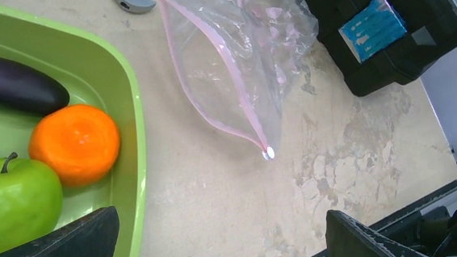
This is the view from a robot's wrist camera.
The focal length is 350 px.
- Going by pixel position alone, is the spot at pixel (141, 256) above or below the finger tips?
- below
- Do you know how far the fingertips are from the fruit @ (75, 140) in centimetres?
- roughly 22.8 cm
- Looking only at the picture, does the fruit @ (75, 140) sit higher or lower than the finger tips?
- higher
